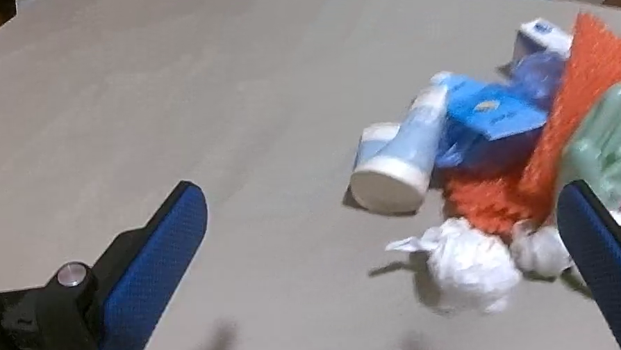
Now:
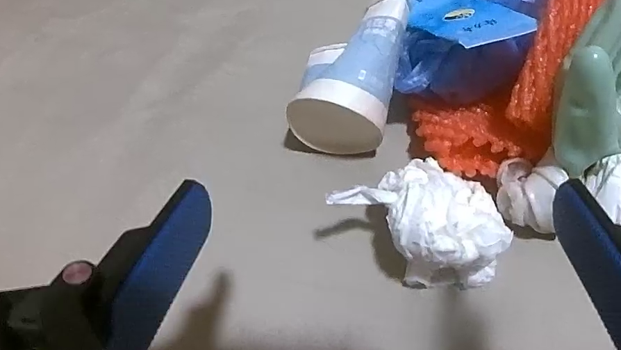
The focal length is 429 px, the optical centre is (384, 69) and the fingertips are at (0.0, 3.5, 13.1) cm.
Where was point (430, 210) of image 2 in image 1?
[461, 255]
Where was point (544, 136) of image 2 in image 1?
[547, 203]
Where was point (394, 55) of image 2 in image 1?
[435, 137]
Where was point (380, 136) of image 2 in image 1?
[422, 199]
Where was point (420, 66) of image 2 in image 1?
[455, 146]
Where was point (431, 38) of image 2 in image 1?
[464, 126]
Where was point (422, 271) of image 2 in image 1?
[452, 300]
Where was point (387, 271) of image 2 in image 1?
[424, 301]
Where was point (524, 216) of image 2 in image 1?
[530, 263]
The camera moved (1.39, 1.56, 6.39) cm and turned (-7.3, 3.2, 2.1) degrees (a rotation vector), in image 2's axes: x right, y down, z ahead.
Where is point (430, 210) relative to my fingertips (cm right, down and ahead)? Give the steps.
In image 1: (461, 255)
Lens distortion: too large to triangulate
Depth ≈ 15.7 cm
Right of the camera ≈ 1.8 cm
Down from the camera ≈ 5.4 cm
From the fingertips = (right, down, depth) - fingertips = (1.8, 5.4, 15.7) - (0.0, 3.5, 13.1) = (1.8, 1.9, 2.6) cm
Is that point where the fingertips would close? no
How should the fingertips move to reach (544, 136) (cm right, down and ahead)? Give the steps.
In image 1: (547, 203)
Lens distortion: too large to triangulate
Depth ≈ 18.7 cm
Right of the camera ≈ 7.4 cm
Down from the camera ≈ 3.1 cm
From the fingertips = (right, down, depth) - fingertips = (7.4, 3.1, 18.7) - (0.0, 3.5, 13.1) = (7.4, -0.4, 5.6) cm
Is that point where the fingertips would close? no
